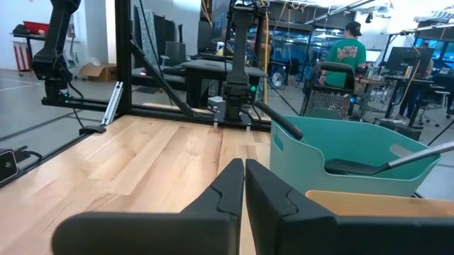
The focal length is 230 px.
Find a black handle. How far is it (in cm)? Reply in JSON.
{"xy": [277, 117], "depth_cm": 47.1}
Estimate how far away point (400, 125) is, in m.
3.940
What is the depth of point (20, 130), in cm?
250.2
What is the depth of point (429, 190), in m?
2.305
